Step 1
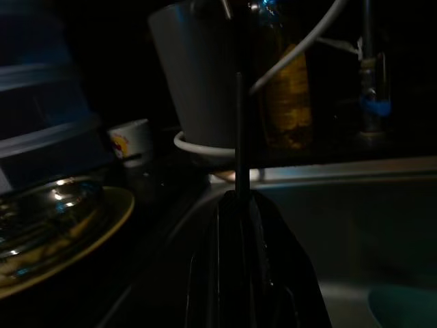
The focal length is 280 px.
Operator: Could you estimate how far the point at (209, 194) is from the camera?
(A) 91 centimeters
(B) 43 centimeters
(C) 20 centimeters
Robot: B
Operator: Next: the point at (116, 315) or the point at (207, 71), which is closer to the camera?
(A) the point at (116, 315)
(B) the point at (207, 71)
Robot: A
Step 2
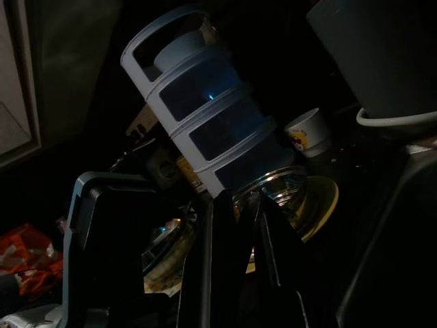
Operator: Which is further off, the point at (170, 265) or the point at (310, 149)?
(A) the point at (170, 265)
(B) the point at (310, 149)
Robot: B
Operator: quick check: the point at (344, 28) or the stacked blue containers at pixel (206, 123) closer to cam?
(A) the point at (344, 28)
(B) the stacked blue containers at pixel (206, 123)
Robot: A
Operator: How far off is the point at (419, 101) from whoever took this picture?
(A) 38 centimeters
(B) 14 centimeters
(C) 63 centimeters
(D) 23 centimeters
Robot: A
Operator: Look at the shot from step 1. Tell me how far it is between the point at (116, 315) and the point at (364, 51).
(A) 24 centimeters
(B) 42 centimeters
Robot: B
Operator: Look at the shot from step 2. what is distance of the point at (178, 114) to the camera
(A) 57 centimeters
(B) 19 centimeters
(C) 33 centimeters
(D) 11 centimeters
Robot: A
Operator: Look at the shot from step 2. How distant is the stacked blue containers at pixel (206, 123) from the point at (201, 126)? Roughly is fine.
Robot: 1 centimeter.
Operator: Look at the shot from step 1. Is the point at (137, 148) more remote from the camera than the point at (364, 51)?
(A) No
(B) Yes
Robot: B
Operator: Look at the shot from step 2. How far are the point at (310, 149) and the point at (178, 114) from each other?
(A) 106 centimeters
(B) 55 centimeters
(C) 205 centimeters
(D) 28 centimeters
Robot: D
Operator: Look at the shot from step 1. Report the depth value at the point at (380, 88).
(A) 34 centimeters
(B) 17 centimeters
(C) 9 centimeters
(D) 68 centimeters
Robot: A
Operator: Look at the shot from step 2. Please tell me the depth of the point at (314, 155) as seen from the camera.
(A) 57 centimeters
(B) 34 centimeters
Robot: A
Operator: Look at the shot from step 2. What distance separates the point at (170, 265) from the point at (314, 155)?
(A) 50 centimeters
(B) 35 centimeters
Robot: B
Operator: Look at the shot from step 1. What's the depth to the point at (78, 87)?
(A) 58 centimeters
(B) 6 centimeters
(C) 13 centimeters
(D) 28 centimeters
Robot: A
